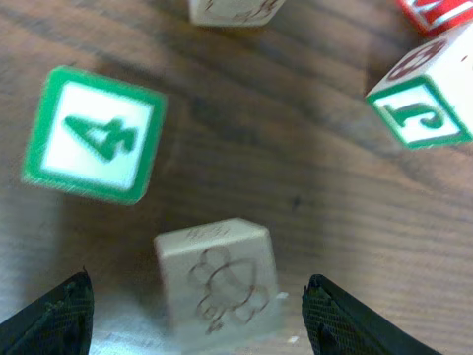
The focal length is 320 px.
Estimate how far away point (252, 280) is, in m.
0.087
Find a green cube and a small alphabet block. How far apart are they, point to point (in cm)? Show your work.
Green cube: pixel (95, 136), depth ≈ 8.1 cm
Small alphabet block: pixel (440, 97), depth ≈ 10.4 cm
Offset across the image ≈ 10.7 cm
Depth offset = 10.4 − 8.1 = 2.3 cm
Distance = √(offset across the image² + depth offset²) = √(10.7² + 2.3²) = 10.9 cm
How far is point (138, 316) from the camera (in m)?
0.111
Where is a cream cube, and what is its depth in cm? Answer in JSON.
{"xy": [222, 18], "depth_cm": 11.6}
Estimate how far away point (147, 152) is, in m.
0.083
